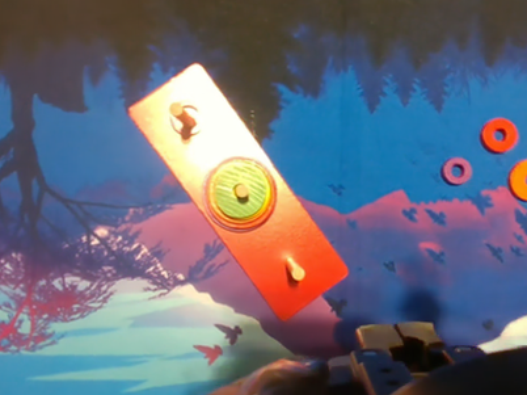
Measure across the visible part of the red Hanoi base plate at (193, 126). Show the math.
True span ≈ 18.0 cm
Edge pixels: (163, 87), (316, 296)
Span in the image = sqrt((316 - 163)^2 + (296 - 87)^2) = 259 px
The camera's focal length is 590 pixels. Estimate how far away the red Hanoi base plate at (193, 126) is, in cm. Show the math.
Distance = focal length * true span / span in the image = 590 * 18.0 / 259 = 41.0 cm
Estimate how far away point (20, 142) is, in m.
0.403
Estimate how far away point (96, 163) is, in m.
0.407
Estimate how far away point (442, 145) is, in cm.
42.7
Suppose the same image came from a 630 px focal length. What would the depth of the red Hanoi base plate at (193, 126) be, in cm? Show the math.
Distance = focal length * true span / span in the image = 630 * 18.0 / 259 = 43.8 cm
